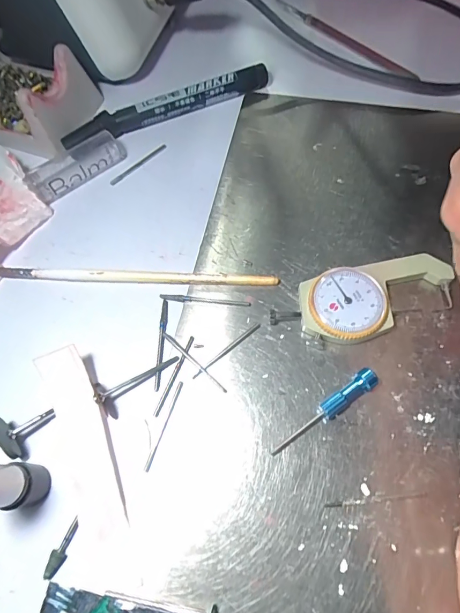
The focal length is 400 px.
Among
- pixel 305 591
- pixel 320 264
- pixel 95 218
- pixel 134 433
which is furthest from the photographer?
pixel 95 218

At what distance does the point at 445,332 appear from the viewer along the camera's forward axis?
0.653 ft

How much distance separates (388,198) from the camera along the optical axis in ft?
0.775

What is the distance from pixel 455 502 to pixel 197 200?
0.671 ft

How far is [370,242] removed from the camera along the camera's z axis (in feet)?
0.736

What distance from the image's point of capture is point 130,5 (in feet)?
0.830

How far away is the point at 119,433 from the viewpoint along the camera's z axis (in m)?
0.192

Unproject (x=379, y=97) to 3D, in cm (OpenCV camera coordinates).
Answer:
(10.5, -14.7, 27.9)

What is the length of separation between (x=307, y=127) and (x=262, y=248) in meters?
0.096

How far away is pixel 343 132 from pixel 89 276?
0.609 feet

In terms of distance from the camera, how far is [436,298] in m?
0.207

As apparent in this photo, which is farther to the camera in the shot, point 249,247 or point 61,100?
point 61,100

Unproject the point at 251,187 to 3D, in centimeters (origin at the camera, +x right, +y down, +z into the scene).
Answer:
(1.3, -7.3, 24.5)

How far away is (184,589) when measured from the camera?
16.3 cm

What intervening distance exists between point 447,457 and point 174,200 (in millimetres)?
201

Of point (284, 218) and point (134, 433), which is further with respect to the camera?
point (284, 218)

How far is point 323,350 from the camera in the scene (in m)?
0.201

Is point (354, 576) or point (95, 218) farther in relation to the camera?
point (95, 218)

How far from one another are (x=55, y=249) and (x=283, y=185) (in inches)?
5.65

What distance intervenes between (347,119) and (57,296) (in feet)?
0.709

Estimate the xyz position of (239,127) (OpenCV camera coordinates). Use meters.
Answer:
(0.006, -0.122, 0.271)

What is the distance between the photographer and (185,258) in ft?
0.747

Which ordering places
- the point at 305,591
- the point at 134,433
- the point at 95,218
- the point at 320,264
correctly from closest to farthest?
the point at 305,591 → the point at 134,433 → the point at 320,264 → the point at 95,218
